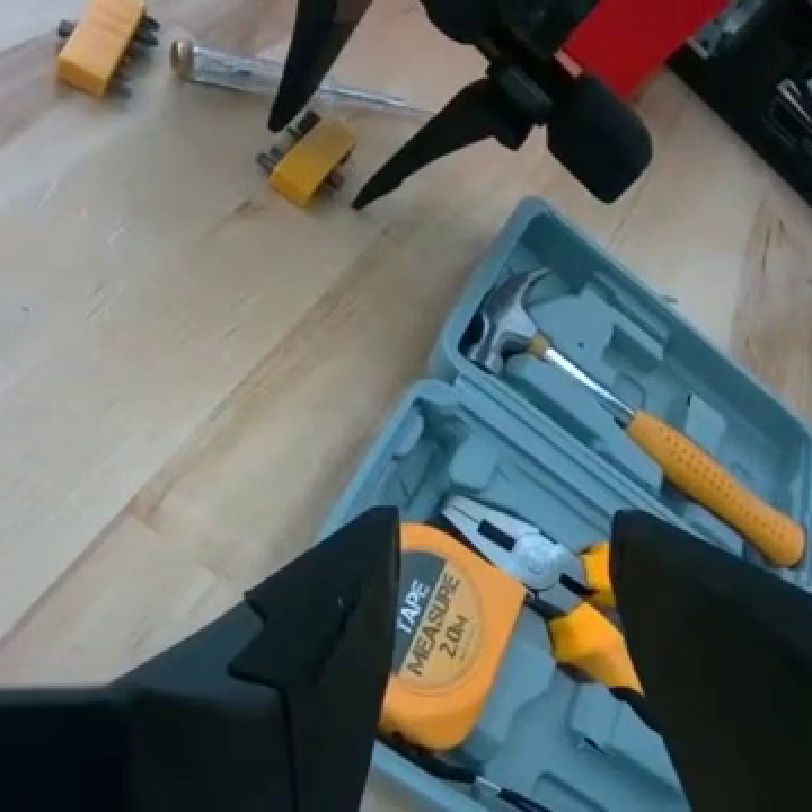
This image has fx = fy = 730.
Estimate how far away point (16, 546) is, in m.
0.19
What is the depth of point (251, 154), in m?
0.30
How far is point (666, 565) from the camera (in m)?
0.09
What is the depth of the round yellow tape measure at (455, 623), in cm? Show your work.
Physical span ~ 6.0 cm
Edge pixels: (441, 750), (465, 546)
Span in the image = sqrt((465 - 441)**2 + (750 - 546)**2) = 205 px
Depth = focal length * physical span / span in the image = 730 * 6.0 / 205 = 21.4 cm
